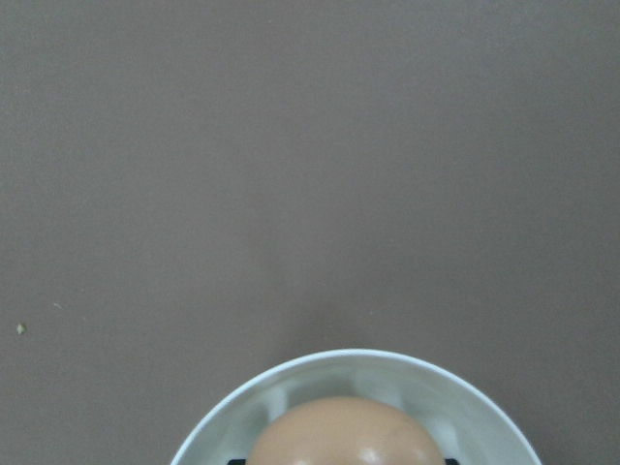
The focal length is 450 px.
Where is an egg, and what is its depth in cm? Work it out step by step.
Position in the image: (330, 430)
Edges: (263, 430), (425, 430)
Span in the image = 425 - 263 = 162 px
Real span ≈ 5.2 cm
Depth = focal length × real span / span in the image = 450 × 5.2 / 162 = 14.4 cm
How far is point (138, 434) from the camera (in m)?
0.17
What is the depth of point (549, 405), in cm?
17.9
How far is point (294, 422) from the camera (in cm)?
14.0
